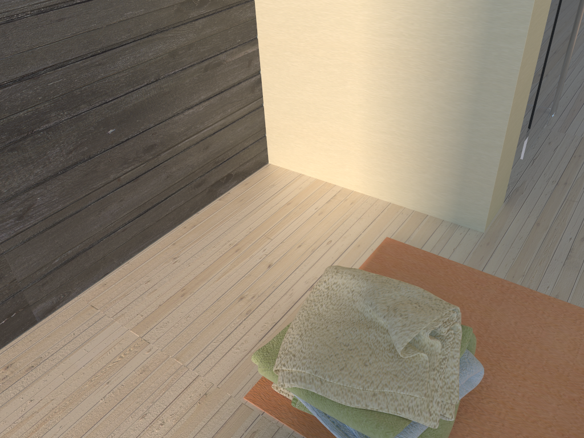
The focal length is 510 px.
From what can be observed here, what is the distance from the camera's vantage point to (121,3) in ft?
4.27

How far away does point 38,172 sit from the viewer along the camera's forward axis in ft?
4.14

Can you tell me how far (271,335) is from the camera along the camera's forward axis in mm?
1322

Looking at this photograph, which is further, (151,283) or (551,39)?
(551,39)

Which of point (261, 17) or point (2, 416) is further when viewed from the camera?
point (261, 17)

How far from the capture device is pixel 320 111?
1.77 m

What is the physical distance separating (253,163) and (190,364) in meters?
0.93

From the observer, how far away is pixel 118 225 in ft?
4.99

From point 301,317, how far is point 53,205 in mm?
717

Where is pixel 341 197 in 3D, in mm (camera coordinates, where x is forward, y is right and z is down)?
(1837, 179, -80)

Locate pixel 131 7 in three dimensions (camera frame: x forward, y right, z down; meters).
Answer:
(1.33, -0.42, -0.56)

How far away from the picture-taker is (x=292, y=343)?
1100mm

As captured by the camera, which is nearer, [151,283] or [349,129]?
[151,283]

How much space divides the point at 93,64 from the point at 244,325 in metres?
0.78

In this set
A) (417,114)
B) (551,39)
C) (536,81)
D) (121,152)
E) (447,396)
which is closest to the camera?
(447,396)

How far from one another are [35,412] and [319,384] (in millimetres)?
680

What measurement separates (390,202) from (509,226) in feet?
1.30

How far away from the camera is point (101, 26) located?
50.2 inches

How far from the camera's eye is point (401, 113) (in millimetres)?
1586

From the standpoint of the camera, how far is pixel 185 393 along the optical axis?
3.91 feet

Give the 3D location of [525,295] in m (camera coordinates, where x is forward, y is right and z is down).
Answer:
(1.39, 0.64, 0.21)

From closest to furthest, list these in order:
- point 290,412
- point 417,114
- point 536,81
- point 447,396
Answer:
point 447,396, point 290,412, point 417,114, point 536,81

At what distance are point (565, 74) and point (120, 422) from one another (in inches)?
85.3
